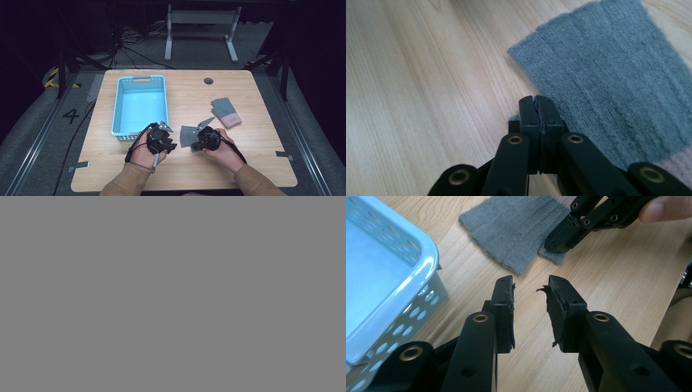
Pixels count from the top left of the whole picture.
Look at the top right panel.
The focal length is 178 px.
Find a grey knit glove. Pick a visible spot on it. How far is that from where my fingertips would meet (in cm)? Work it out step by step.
Where the fingertips would meet: pixel (532, 108), depth ≈ 11.2 cm
Grey knit glove: pixel (610, 81), depth ≈ 11.3 cm
Forward = object depth - fingertip depth = 11.3 - 11.2 = 0.1 cm
Right of the fingertips ≈ 5.0 cm
Down from the fingertips ≈ -1.7 cm
Straight-line distance = sqrt(forward^2 + right^2 + down^2) = sqrt(0.1^2 + 5.0^2 + (-1.7)^2) = 5.3 cm
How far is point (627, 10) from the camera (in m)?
0.122
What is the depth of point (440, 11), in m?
0.143
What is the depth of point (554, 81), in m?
0.100
